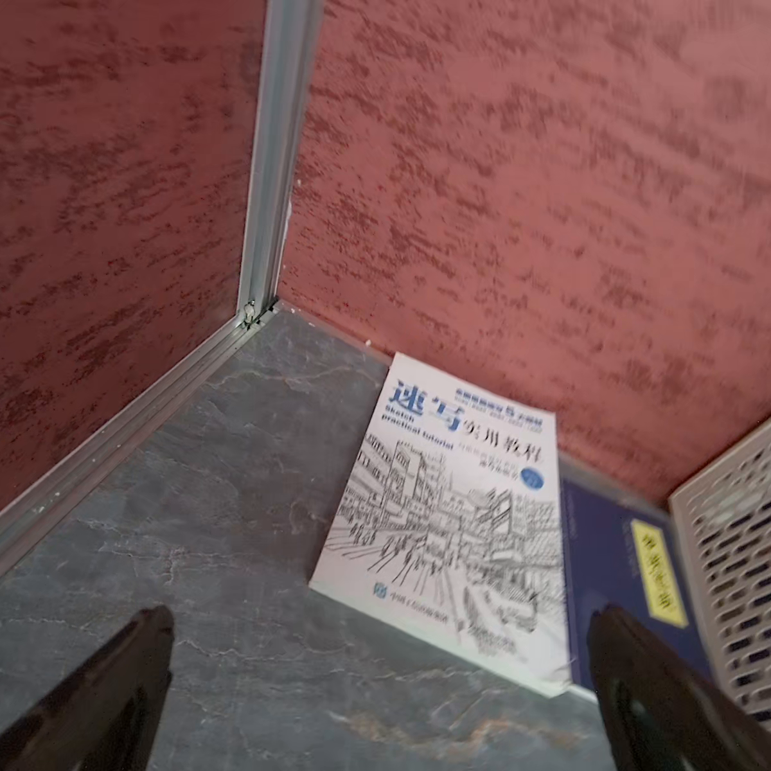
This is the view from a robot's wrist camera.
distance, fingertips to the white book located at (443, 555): 0.260 m
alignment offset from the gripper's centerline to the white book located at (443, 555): right: 0.049 m, down: 0.178 m
